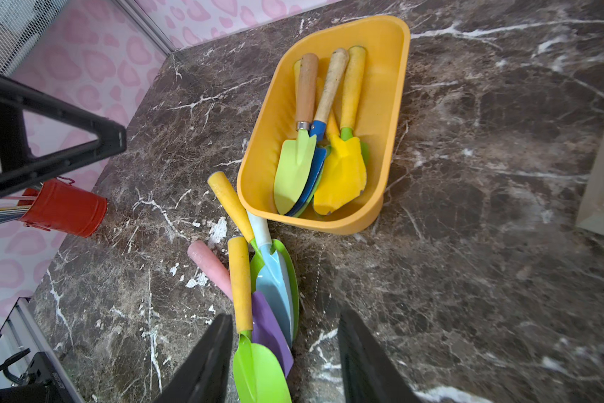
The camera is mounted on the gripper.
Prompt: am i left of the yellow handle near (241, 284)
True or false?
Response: false

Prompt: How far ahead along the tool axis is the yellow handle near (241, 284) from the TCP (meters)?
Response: In the gripper's forward direction, the gap from the tips to the yellow handle near (241, 284) measures 0.132m.

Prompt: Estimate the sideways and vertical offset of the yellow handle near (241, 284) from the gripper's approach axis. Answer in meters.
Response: In the tool frame, pointing the fingers straight at the yellow handle near (241, 284) calls for a shift of 0.045m left and 0.117m down.

